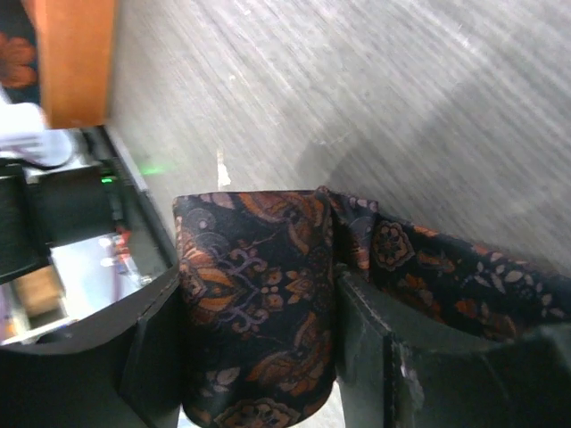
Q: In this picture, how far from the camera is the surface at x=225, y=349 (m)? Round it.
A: 0.10 m
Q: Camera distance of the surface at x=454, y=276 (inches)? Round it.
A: 5 in
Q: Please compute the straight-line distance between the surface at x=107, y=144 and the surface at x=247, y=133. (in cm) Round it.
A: 21 cm
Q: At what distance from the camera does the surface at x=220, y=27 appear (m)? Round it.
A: 0.18 m
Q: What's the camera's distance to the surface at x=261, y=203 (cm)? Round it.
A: 11 cm
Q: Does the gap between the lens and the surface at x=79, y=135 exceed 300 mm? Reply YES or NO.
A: YES
